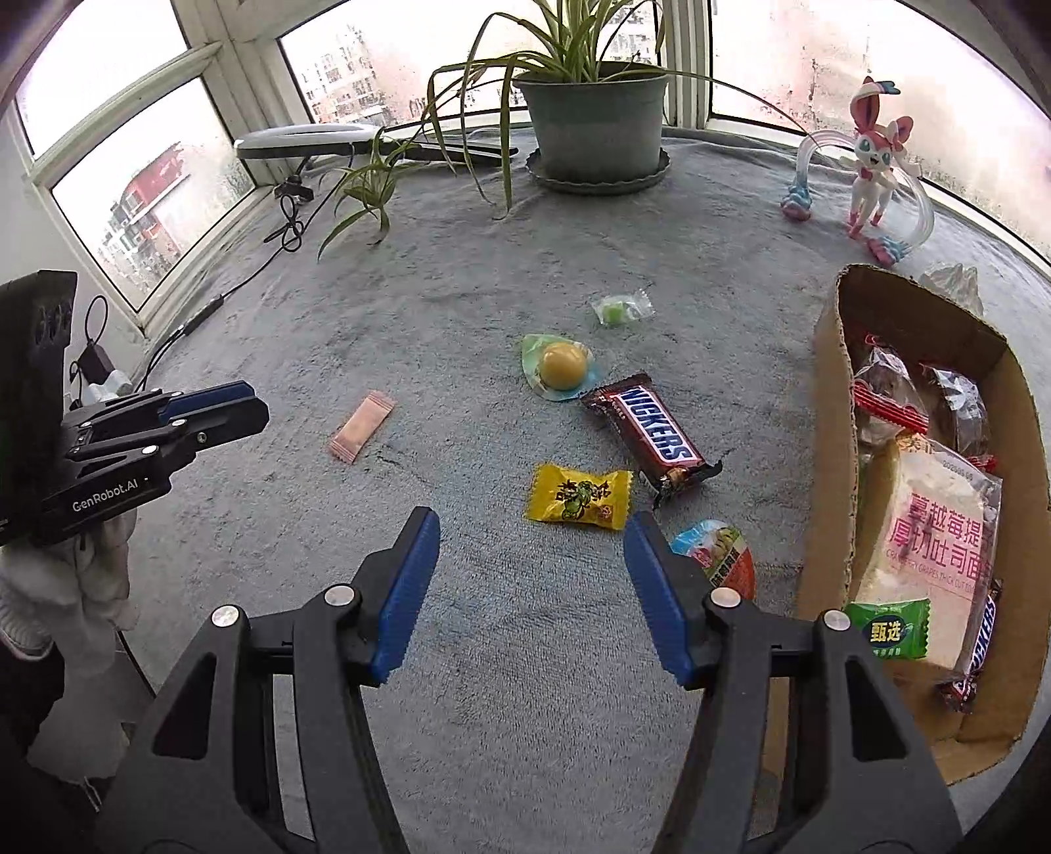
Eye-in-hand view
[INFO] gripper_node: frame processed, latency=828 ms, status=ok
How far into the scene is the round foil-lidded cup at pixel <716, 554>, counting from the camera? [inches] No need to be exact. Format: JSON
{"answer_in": 6}
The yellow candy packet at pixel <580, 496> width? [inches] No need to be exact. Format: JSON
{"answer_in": 1}
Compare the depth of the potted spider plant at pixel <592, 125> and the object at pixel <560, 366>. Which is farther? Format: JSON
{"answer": "potted spider plant"}
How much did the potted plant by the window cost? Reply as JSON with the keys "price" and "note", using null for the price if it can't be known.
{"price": null, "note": "The photo doesn't show what the plant cost."}
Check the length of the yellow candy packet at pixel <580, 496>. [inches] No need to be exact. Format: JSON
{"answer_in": 2}
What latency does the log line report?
The log line reports a latency of 828 ms.
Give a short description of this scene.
Several small wrapped snacks are scattered on a grey cloth surface beside windows, with a cardboard box of more packaged food on the right. A potted plant with long leaves and a pink, white and blue figurine stand towards the back. Black gripper jaws with blue pads reach in from the bottom, and another gripper is held by a gloved hand on the left.
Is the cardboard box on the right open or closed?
Open at the top
